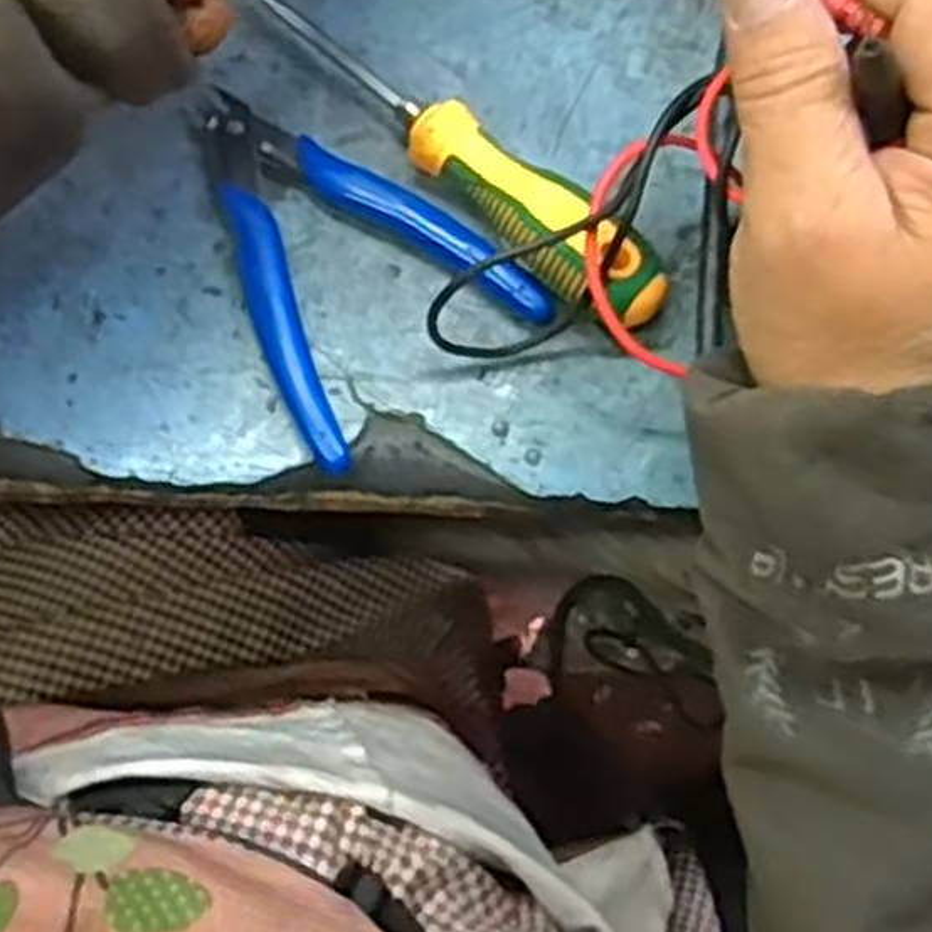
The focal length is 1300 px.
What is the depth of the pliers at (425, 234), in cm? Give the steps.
Opposite edges: (208, 91), (554, 315)
Actual span parallel to the image plane ≈ 12.3 cm
Apparent span = √((554 - 208)² + (315 - 91)²) = 412 px
Depth = focal length · actual span / apparent span = 1300 · 12.3 / 412 = 38.8 cm
